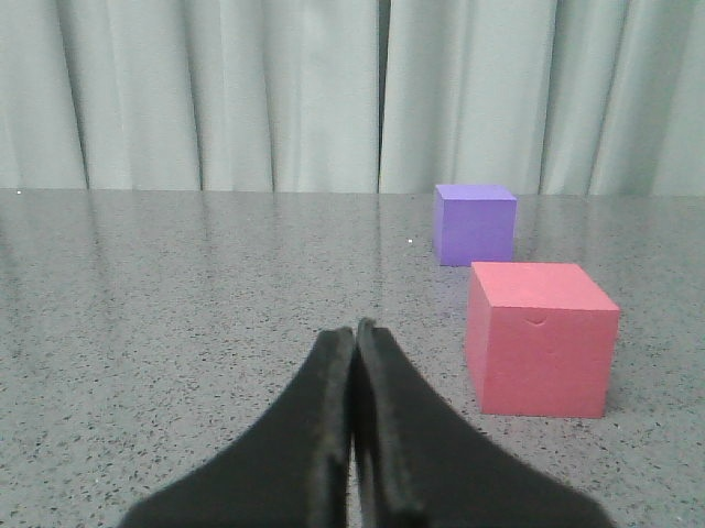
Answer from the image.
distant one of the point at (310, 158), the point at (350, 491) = the point at (310, 158)
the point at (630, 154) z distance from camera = 708 mm
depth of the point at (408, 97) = 687 mm
